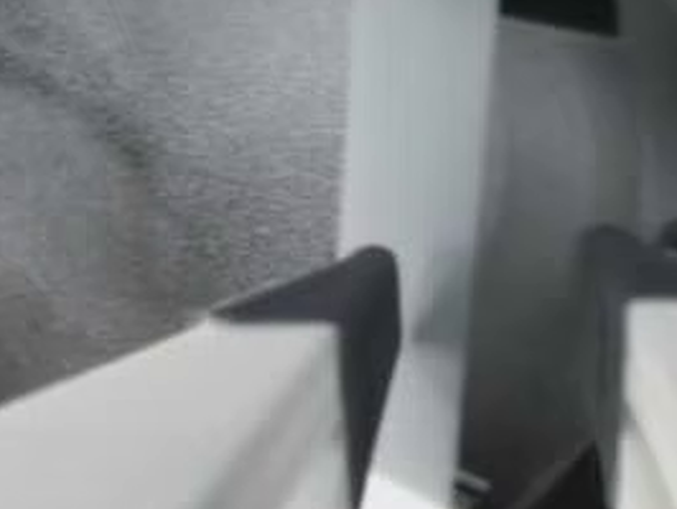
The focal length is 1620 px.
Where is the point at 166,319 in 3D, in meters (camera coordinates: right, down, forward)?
(-0.034, 0.013, 0.324)

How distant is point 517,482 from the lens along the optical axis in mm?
169

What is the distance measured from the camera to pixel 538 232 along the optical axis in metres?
0.18

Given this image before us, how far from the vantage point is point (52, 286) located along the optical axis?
1.162 ft

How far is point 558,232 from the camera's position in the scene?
17.6 centimetres

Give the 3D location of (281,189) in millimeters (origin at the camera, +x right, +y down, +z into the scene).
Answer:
(-10, -11, 282)

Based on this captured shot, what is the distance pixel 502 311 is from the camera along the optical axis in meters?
0.18

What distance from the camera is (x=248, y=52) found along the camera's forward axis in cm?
27.7

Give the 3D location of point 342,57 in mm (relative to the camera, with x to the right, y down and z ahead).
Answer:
(1, -31, 259)

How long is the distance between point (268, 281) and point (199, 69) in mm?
40

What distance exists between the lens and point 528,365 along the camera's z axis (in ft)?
0.58

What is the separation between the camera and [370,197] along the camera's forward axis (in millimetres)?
169

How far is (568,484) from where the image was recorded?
167 millimetres

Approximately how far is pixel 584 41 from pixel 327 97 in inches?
3.93
